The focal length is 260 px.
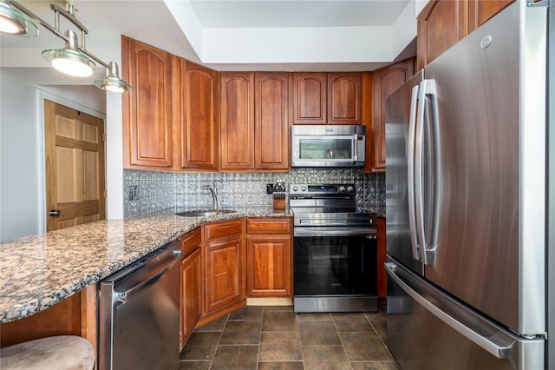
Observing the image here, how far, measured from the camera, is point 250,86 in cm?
271

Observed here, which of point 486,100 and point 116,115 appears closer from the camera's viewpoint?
point 486,100

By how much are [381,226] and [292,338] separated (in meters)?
1.25

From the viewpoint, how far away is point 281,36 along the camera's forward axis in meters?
2.48

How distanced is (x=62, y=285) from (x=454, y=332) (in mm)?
1436

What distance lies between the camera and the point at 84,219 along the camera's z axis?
2.96 m

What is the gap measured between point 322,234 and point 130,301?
1659 millimetres

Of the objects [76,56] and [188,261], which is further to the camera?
[188,261]

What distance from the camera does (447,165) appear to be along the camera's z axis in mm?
1093

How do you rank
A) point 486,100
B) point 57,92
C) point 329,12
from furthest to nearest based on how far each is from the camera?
point 57,92 > point 329,12 > point 486,100

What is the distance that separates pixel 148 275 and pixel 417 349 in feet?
4.62

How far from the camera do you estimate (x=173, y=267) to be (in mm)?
1464

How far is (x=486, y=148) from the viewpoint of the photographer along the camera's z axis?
0.91m

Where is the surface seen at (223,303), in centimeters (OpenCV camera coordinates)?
(-48, 105, 229)

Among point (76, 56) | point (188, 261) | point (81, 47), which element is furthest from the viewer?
point (188, 261)

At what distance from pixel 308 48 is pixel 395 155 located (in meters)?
1.52

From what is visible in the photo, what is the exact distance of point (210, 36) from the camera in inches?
97.0

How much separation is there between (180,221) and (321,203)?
158 cm

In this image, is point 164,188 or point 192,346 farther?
point 164,188

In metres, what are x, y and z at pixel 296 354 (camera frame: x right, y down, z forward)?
(0.13, 1.19, 1.81)

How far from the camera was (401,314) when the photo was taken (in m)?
1.53

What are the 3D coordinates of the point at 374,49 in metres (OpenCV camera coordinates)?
(0.92, -1.28, 2.47)

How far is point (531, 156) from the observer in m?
0.79
